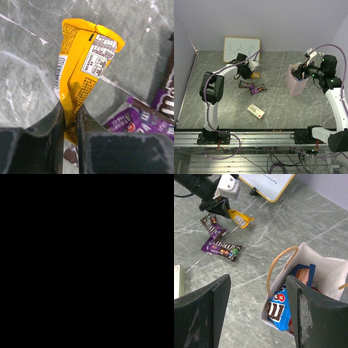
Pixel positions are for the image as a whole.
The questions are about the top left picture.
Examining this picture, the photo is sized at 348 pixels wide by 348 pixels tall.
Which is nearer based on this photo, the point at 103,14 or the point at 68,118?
the point at 68,118

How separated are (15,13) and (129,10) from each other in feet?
0.418

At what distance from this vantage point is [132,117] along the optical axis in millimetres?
142

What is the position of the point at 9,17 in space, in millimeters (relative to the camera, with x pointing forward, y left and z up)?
(156, 89, 79)

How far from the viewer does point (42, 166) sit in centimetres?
6.0

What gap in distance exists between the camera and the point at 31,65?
0.548ft

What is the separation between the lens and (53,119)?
9.4 centimetres

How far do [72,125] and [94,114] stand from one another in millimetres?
62

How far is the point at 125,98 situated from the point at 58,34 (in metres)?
0.108

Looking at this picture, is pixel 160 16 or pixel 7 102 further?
pixel 7 102

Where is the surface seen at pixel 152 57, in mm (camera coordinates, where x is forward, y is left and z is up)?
(164, -73, 33)

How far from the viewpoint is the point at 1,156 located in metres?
0.030

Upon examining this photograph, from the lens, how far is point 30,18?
0.513ft

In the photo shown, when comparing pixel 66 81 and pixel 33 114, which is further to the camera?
pixel 33 114

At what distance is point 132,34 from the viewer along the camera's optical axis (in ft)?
0.524

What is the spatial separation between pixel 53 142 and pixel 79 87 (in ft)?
0.173

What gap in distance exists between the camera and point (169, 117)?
156 mm
